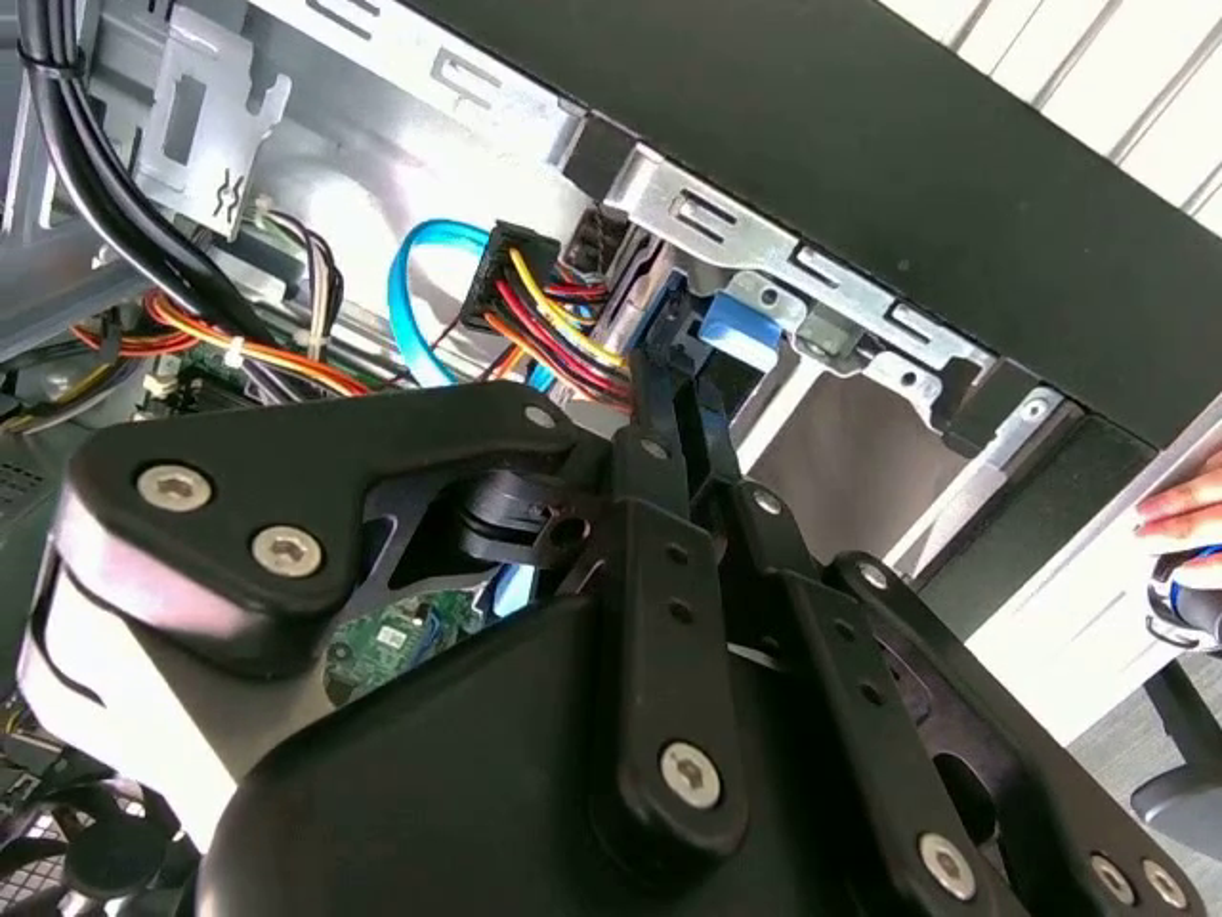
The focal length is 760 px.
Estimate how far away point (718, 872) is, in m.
0.06
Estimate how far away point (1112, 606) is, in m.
0.39
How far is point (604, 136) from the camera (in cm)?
13.0
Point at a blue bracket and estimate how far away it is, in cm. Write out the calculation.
Pixel: (734, 333)
Opposite edges: (706, 313), (775, 350)
Size in pixels = √((775 − 706)² + (350 − 313)²) = 78 px
True size ≈ 1.6 cm
Distance from the camera = focal length × true size / size in pixels = 760 × 1.6 / 78 = 15.6 cm
